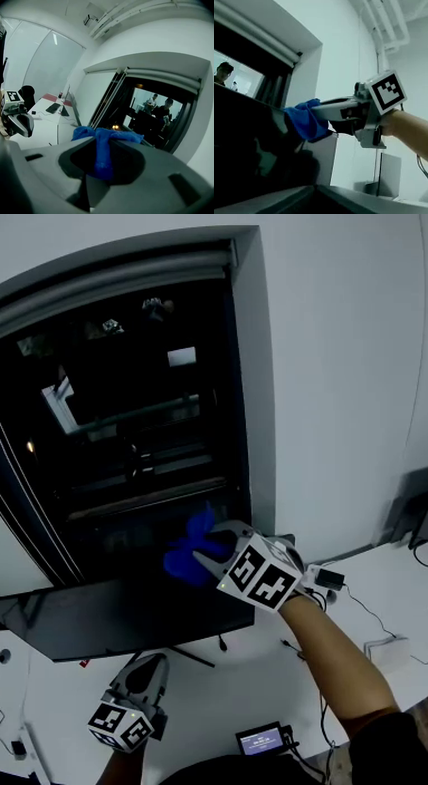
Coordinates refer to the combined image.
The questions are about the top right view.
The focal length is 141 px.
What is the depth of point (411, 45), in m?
1.75
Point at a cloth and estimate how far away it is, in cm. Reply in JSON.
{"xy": [308, 120], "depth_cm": 27.7}
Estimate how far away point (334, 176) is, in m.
0.76
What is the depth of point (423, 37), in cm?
164.9
